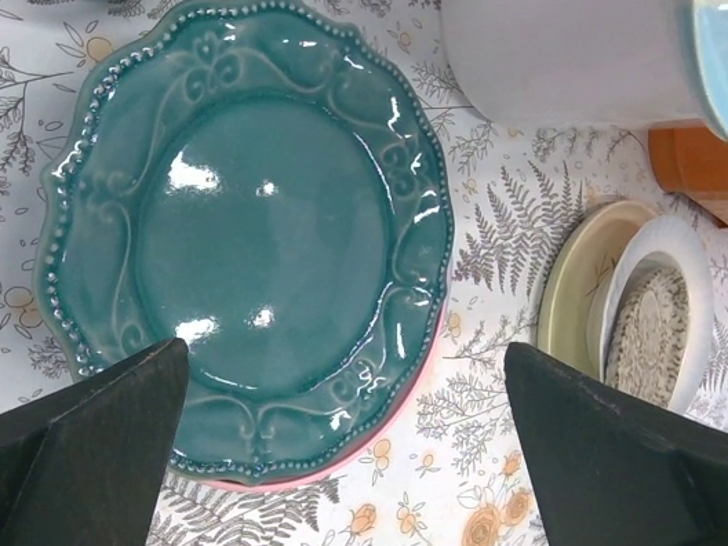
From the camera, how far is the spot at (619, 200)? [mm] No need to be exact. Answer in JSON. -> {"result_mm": 469}
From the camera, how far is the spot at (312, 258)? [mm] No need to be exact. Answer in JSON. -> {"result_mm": 258}
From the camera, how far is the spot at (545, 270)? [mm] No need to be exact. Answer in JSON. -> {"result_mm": 415}
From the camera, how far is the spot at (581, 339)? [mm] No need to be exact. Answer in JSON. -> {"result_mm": 435}
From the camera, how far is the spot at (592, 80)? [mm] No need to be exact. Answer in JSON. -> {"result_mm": 260}
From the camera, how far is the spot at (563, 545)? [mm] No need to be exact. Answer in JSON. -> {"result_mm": 109}
